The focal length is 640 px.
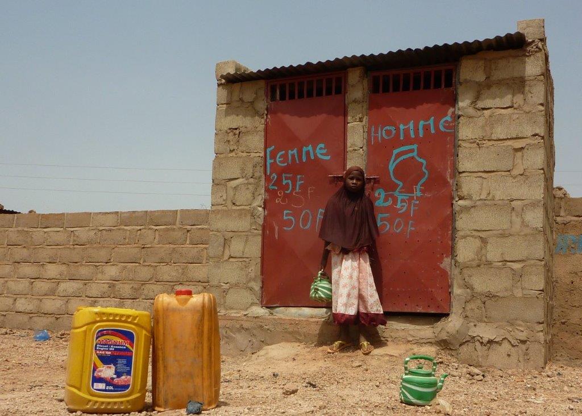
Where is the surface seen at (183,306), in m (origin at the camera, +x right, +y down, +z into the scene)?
(-0.73, 0.66, 4.36)

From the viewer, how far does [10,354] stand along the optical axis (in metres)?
7.25

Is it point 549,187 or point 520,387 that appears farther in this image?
point 549,187

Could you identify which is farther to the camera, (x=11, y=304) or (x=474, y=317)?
(x=11, y=304)

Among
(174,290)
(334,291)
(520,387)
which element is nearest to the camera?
(520,387)

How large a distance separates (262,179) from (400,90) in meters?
1.73

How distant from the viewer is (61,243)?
8.80 metres

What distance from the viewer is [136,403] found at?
433 centimetres

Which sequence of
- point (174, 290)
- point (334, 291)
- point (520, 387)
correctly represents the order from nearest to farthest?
point (520, 387)
point (334, 291)
point (174, 290)

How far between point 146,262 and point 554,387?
498 cm

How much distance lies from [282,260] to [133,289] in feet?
7.92

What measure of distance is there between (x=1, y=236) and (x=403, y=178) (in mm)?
6048

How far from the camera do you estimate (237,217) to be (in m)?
7.07

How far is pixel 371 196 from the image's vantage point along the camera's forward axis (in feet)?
21.2

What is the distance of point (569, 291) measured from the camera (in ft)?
23.1

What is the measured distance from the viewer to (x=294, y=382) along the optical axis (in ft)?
18.1

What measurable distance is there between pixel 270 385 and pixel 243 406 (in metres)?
0.91

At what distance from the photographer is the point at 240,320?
6.91 m

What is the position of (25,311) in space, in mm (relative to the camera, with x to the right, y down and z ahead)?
(-3658, 1431, 8875)

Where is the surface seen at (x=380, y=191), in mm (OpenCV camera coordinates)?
(899, -163, 6457)

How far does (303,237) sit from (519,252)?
2135mm

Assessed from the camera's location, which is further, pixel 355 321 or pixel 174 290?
pixel 174 290

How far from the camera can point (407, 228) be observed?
20.8ft
